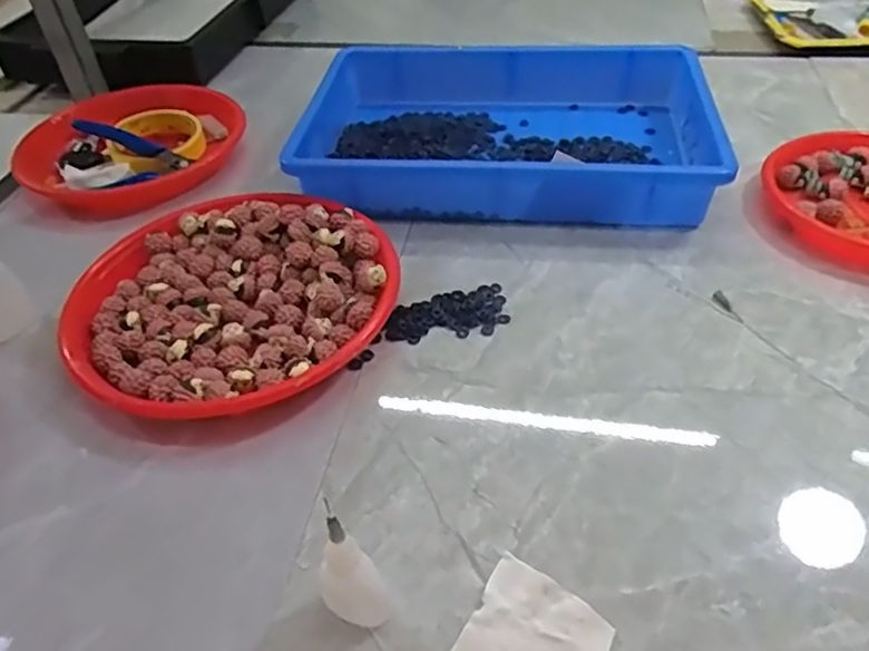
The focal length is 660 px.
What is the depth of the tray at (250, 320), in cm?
49.2
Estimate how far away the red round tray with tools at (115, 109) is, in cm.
68.2
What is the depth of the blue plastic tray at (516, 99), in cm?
62.6
